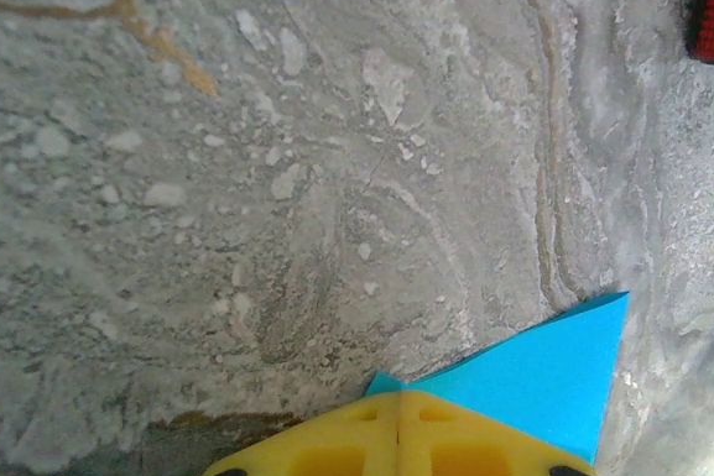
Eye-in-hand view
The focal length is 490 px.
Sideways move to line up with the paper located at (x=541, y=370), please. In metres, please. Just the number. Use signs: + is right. 0.037
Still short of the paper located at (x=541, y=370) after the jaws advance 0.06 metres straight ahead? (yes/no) no
